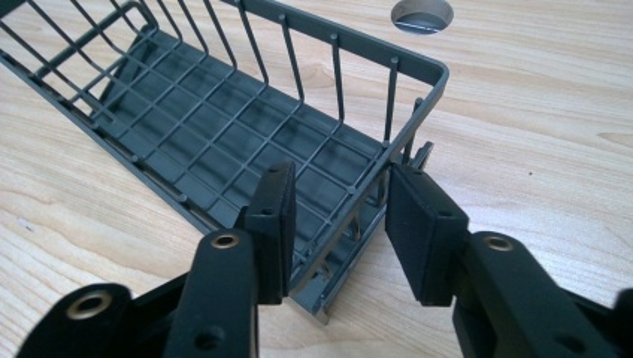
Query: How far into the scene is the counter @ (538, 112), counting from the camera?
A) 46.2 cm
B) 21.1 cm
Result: B
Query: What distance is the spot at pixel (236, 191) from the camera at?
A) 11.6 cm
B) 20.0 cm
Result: B
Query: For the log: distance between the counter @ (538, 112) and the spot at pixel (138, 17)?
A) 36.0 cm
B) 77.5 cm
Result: A
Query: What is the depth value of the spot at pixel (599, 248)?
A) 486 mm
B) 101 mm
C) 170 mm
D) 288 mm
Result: C
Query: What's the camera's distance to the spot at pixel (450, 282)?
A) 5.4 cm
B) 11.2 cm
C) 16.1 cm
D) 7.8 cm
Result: D
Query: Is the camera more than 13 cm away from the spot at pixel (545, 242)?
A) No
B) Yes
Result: B
